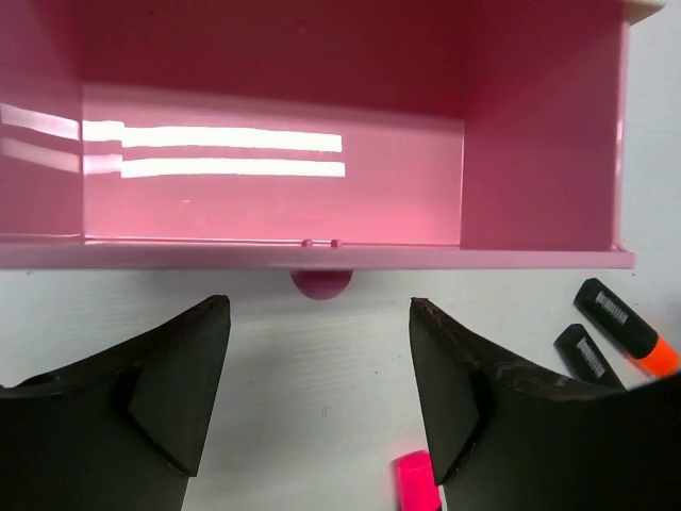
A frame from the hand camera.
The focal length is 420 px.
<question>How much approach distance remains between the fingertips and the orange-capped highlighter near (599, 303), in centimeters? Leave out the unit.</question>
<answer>8.7</answer>
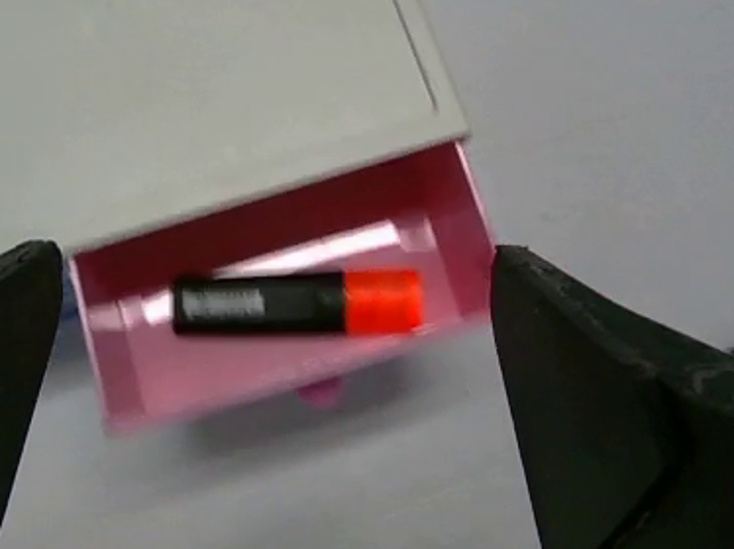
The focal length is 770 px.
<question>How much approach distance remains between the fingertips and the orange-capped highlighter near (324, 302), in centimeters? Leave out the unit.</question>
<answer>8.1</answer>
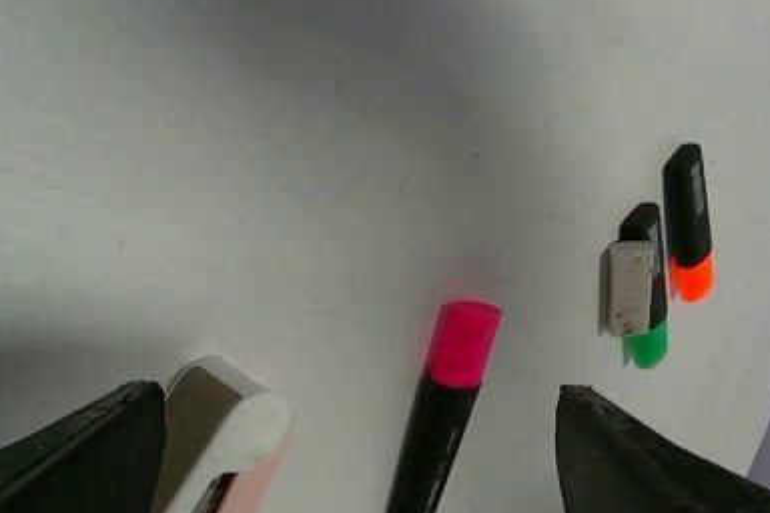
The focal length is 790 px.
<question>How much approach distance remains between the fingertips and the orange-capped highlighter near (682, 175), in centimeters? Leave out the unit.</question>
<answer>24.0</answer>
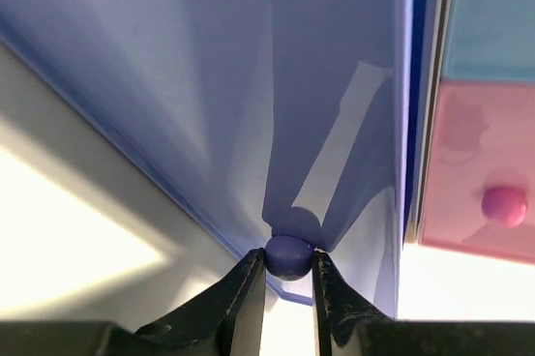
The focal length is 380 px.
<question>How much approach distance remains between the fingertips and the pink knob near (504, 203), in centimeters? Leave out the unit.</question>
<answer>3.1</answer>
